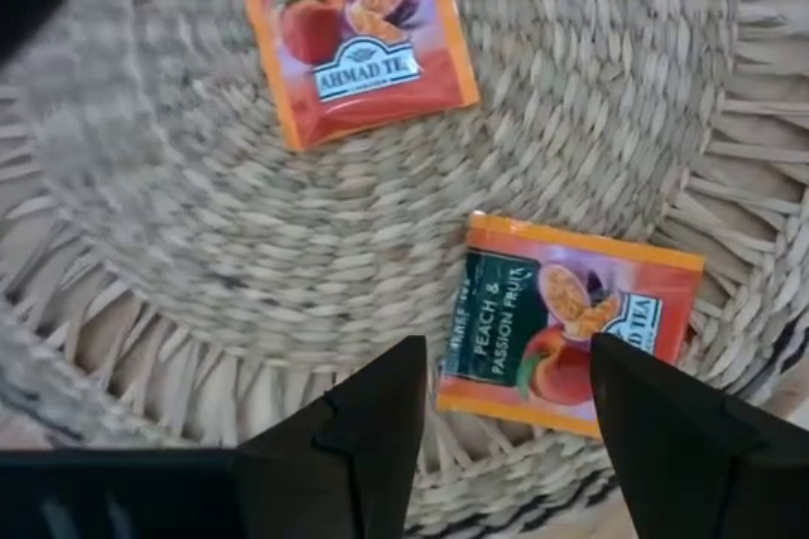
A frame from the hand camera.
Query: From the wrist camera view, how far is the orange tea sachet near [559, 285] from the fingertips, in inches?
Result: 2.2
